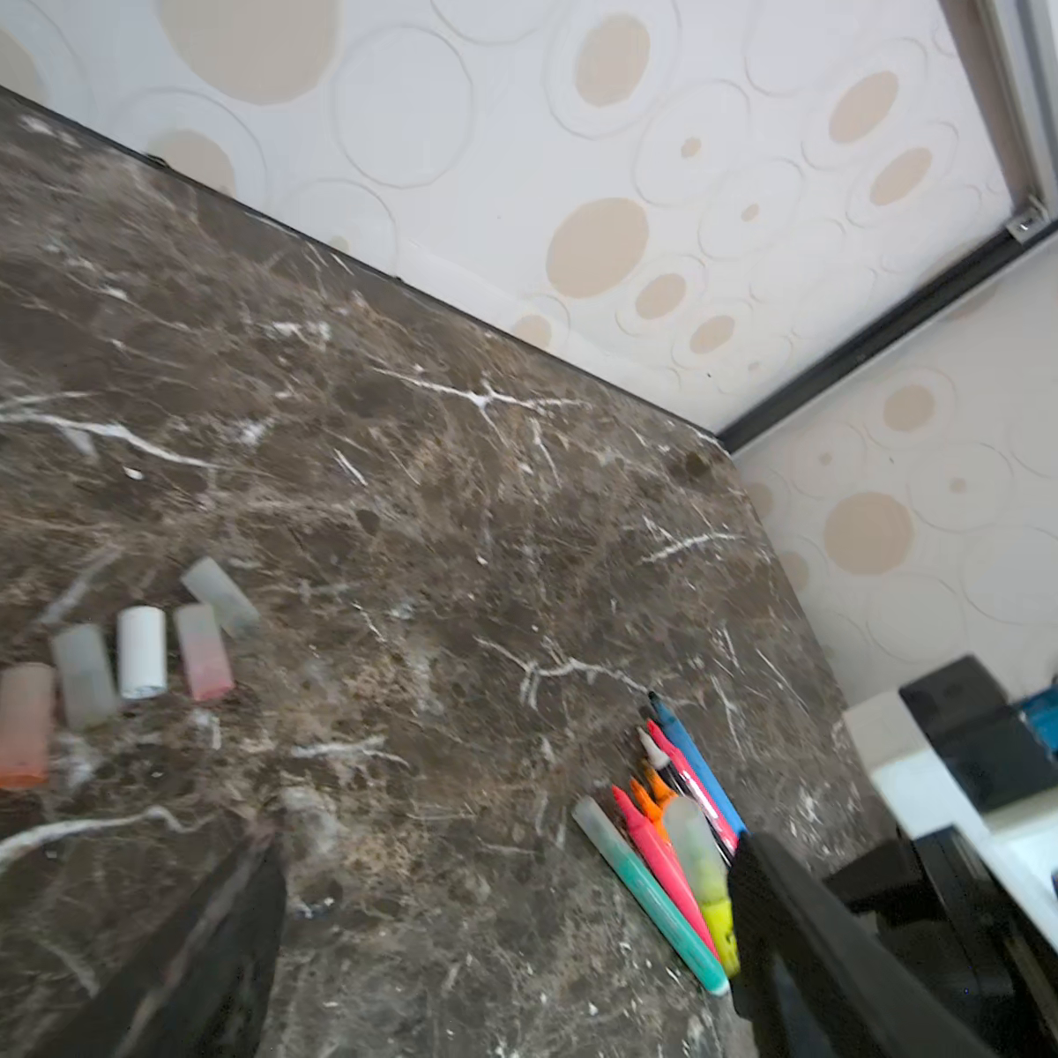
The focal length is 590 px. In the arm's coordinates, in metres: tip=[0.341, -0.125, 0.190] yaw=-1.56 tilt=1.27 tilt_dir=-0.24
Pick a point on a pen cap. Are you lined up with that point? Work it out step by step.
Pen cap: at (682, 817)
Going straight down, the gripper lands at: (176, 977)
Offset right in the image: about 0.283 m
Offset up in the image: about 0.099 m
Image right, in the arm's axes = (cos(yaw), sin(yaw)) = (cos(-1.56), sin(-1.56)) = (0.011, -1.000)
Image up, in the arm's axes = (-sin(yaw), cos(yaw)) = (1.000, 0.011)
Move = offset right * image right + offset up * image up = 0.283 * (0.011, -1.000) + 0.099 * (1.000, 0.011) = (0.102, -0.282) m
Goal = tip + move = (0.341, -0.125) + (0.102, -0.282) = (0.443, -0.407) m
Distance to move = sqrt(0.102^2 + (-0.282)^2) = 0.300 m
Lined up (within 0.02 m)? 0.300 >= 0.02, so no
